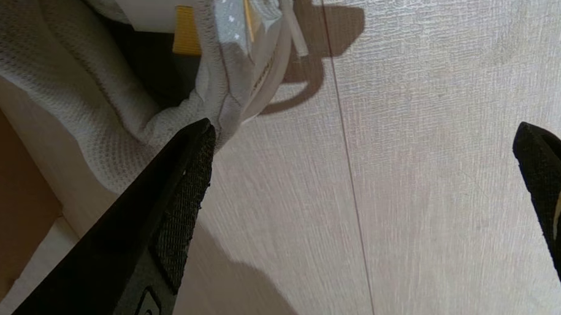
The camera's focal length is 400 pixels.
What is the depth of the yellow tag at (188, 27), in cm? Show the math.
True span ≈ 1.8 cm
Endpoints: (186, 54), (190, 7)
Span in the image = √((190 - 186)² + (54 - 7)²) = 47 px
Depth = focal length · true span / span in the image = 400 · 1.8 / 47 = 15.3 cm
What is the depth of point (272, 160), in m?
0.265
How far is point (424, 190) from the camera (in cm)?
29.4
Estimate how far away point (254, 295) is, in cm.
33.4
